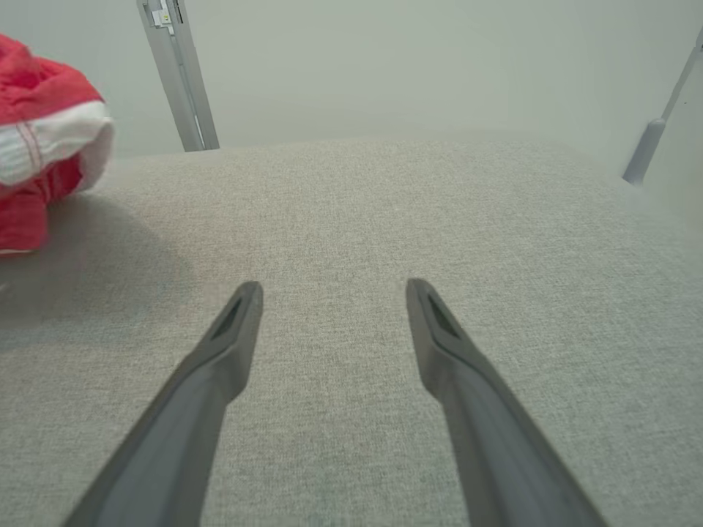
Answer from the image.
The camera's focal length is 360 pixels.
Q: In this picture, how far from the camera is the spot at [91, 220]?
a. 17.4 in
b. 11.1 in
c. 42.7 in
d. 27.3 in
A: b
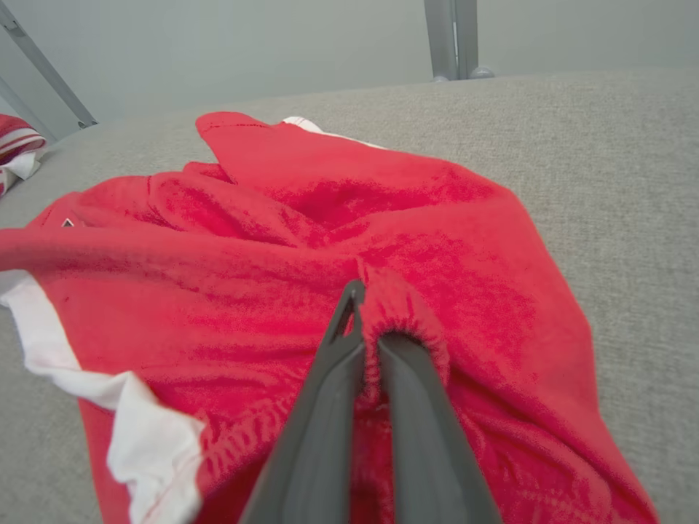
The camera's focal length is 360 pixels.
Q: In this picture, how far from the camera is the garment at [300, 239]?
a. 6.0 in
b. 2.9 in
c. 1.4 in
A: a
